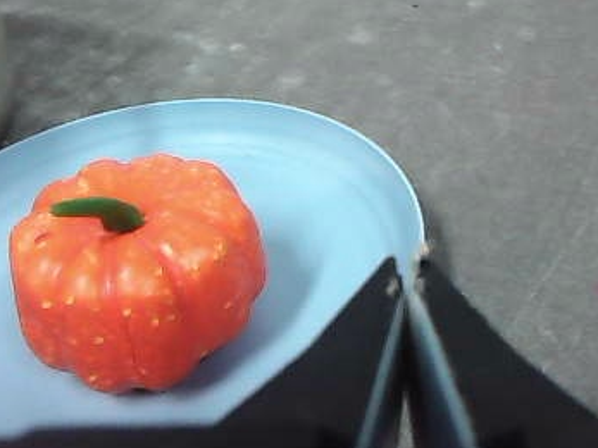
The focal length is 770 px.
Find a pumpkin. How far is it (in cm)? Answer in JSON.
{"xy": [138, 267], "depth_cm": 23.3}
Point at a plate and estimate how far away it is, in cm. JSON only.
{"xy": [333, 183], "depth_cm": 34.0}
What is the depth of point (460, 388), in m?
0.085
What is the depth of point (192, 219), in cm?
24.7
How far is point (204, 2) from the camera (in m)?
0.524
